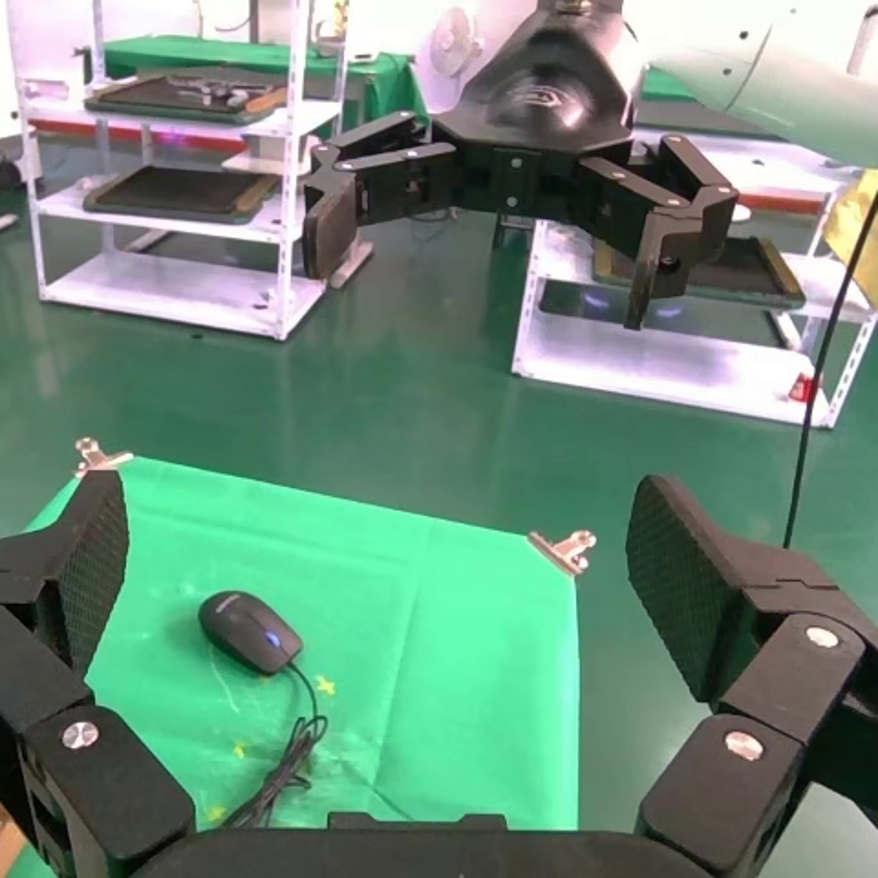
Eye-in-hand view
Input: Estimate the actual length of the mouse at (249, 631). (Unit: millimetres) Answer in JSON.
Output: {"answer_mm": 96}
